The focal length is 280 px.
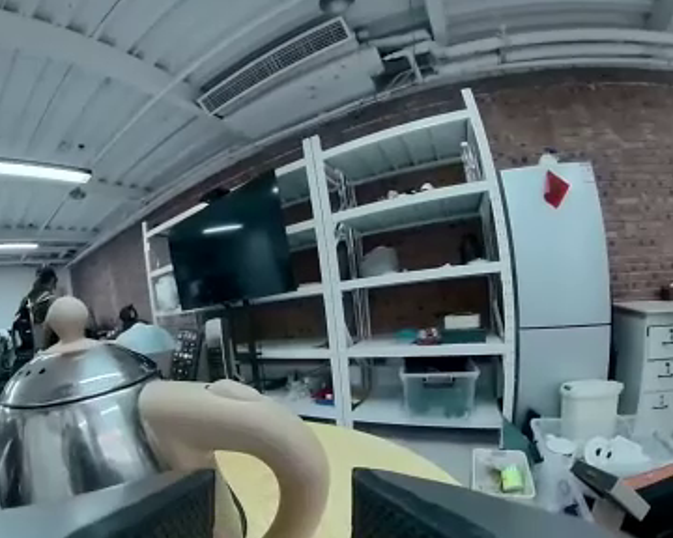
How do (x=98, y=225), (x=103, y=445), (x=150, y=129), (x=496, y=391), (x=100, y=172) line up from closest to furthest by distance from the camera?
1. (x=103, y=445)
2. (x=496, y=391)
3. (x=150, y=129)
4. (x=100, y=172)
5. (x=98, y=225)

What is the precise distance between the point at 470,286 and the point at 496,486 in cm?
134.4

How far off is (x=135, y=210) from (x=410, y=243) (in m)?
3.90

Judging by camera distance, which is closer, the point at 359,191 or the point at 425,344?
the point at 425,344

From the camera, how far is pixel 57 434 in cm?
7.1

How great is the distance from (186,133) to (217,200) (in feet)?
5.18

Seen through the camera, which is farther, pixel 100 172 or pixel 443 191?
pixel 100 172

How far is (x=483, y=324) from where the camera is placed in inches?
77.45

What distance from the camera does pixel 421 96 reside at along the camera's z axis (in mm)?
2287

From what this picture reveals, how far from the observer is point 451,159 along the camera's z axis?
2.13m

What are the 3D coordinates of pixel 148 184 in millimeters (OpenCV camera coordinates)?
(-2589, -1332, 3531)

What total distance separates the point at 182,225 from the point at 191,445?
90.65 inches

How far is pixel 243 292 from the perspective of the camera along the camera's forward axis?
69.05 inches

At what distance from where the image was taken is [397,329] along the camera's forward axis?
2.20m

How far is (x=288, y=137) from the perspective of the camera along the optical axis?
2691 mm

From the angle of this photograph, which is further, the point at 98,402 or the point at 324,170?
the point at 324,170

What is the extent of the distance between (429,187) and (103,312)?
550.4 cm

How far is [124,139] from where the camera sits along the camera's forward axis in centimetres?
246.0

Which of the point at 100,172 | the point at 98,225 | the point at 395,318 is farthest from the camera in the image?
the point at 98,225

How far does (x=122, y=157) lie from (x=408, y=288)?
3386mm

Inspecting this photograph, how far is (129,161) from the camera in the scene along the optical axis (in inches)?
112.70

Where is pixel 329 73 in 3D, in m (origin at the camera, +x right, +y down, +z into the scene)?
(-0.004, -1.463, 2.011)

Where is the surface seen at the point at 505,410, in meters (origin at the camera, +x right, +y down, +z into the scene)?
(0.940, 0.703, 1.328)
